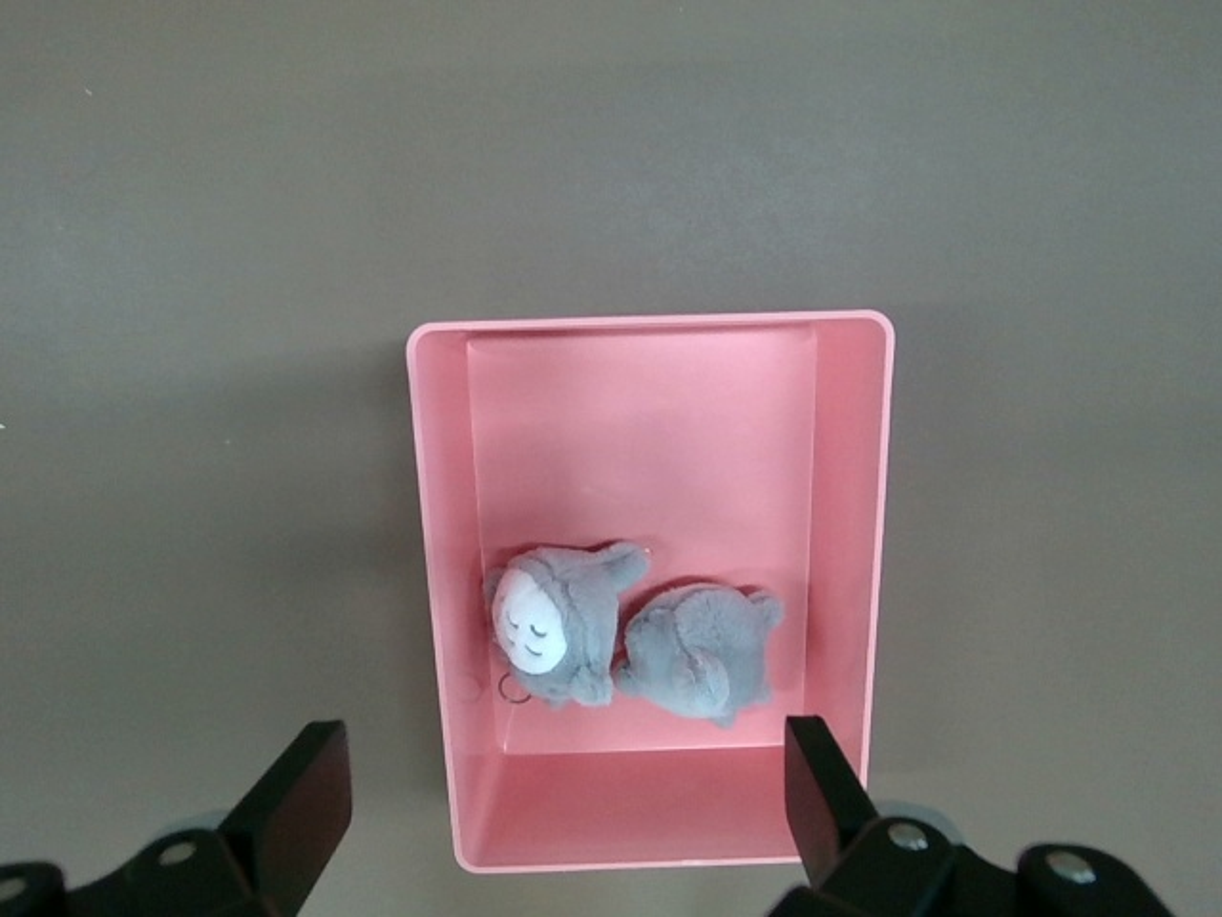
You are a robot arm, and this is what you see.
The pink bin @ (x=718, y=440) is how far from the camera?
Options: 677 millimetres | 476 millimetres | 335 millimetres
476 millimetres

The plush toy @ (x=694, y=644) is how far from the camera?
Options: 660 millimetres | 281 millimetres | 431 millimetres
431 millimetres

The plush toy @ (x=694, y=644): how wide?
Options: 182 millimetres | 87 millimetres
87 millimetres

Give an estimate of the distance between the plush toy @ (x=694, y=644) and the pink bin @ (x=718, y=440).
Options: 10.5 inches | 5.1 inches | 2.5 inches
5.1 inches

